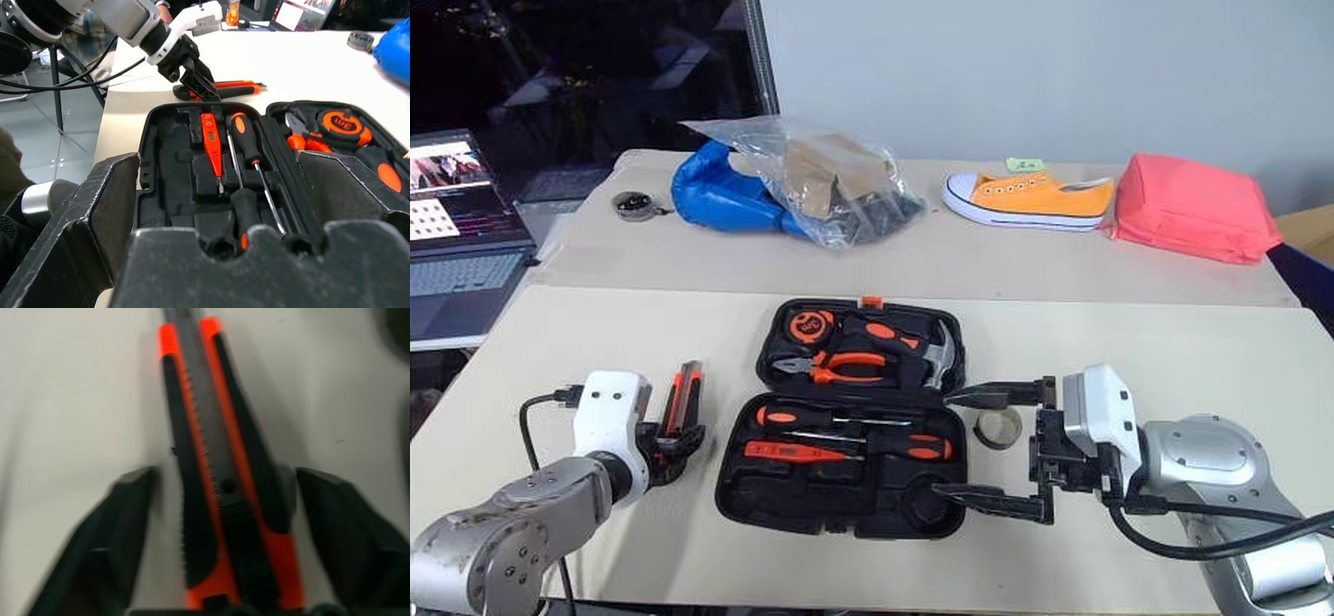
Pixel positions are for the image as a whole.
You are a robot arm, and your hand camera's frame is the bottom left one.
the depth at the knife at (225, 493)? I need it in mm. 86 mm
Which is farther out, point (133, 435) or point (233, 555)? point (133, 435)
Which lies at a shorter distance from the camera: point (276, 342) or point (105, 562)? point (105, 562)
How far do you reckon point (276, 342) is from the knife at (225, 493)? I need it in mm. 76 mm
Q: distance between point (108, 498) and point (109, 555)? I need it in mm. 20 mm
